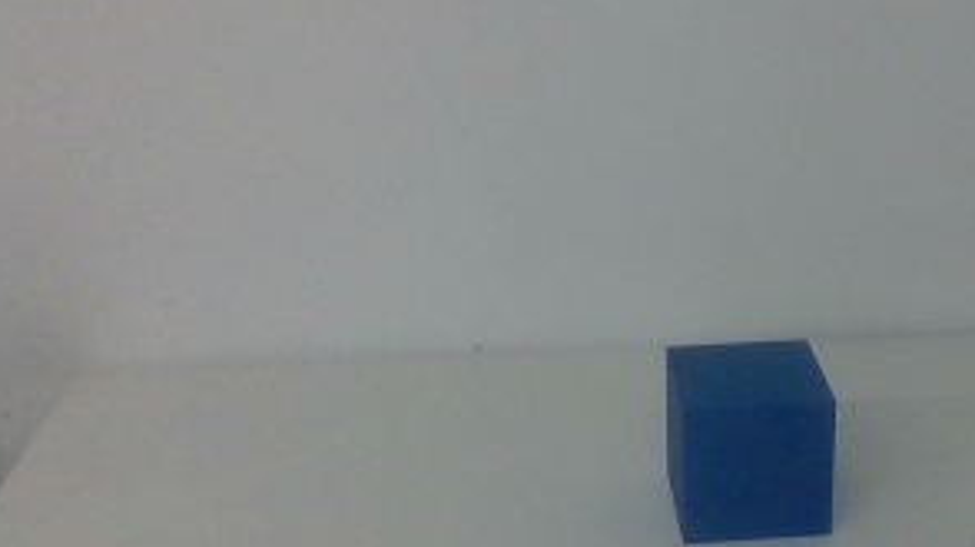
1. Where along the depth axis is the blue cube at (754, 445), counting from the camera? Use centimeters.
48.8 centimeters
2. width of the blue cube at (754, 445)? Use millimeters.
54 millimeters
